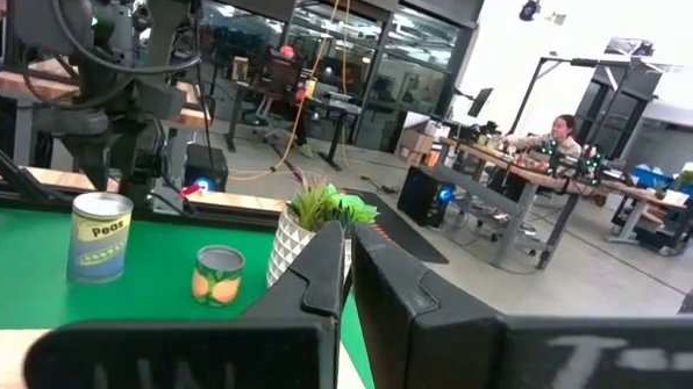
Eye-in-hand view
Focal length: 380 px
To put the green can near (221, 261) dead centre, is aiming the camera a bit more to the right the correct fix? no
Should a centred tool travel away from or towards the left side of the frame to grab the green can near (221, 261)? towards
